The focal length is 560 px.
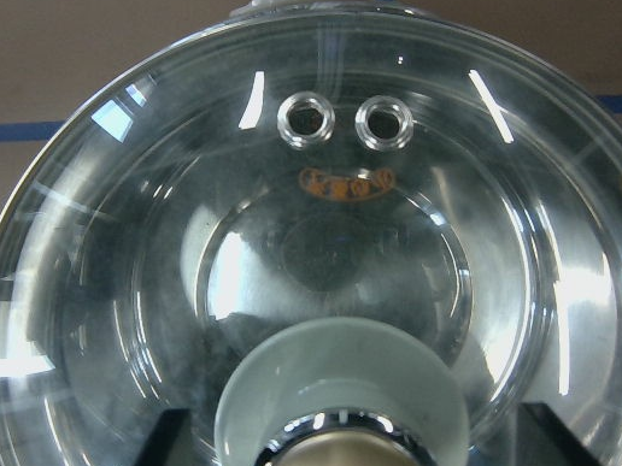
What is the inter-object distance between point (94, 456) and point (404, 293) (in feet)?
0.452

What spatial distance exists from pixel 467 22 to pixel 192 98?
17.2 cm

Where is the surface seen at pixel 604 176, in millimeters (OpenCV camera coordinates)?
(91, -18, 172)

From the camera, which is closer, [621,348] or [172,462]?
[172,462]

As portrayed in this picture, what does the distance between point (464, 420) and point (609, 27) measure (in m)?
0.235

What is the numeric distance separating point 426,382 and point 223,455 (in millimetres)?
55

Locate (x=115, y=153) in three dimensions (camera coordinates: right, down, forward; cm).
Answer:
(-6.3, -2.6, 17.8)

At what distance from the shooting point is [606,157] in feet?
0.551

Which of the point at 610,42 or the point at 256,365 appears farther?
the point at 610,42

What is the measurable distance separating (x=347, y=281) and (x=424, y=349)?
0.097m

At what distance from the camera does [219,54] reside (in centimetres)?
16.9

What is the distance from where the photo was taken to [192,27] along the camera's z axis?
288 millimetres

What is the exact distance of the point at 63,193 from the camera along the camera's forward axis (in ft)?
0.572

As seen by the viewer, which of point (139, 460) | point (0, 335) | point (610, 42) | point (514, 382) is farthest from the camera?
point (610, 42)

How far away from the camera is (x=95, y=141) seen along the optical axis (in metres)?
0.171

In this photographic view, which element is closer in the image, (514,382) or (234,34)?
(234,34)

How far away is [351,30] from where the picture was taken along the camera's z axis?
16.4cm

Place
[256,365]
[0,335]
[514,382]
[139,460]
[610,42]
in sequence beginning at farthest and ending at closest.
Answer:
[610,42]
[514,382]
[0,335]
[256,365]
[139,460]

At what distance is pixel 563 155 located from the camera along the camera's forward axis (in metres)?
0.175

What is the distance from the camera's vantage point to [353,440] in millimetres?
124

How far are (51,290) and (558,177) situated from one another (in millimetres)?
171

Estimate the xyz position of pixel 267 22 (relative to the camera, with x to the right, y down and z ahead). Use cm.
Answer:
(-1.3, -6.3, 16.3)

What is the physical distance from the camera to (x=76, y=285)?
0.636 feet
